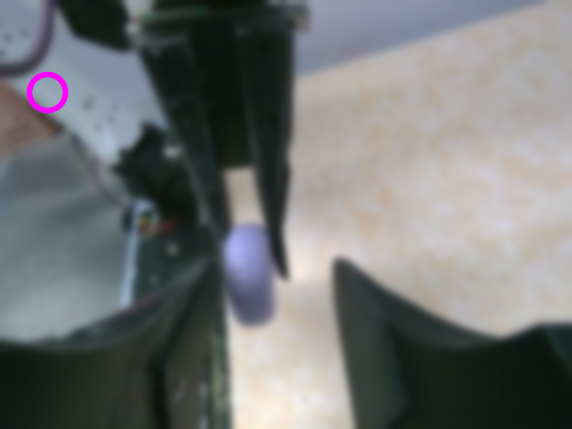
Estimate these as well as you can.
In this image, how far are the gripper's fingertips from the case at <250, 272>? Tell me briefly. From the end effector fingertips to the case at <250, 272> it is 1.2 centimeters.
